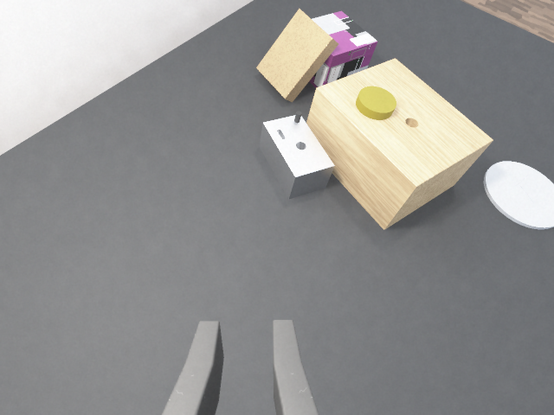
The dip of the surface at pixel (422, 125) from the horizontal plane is 1 deg.
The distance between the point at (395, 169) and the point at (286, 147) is 10 cm.
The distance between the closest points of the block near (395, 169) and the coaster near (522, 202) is 4 cm.
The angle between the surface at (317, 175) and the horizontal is 90 deg.
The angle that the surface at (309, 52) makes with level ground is 52 deg.
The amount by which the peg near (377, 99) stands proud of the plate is 1 cm.
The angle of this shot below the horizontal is 55 deg.
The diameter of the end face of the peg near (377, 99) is 4 cm.
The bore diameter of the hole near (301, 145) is 1 cm.
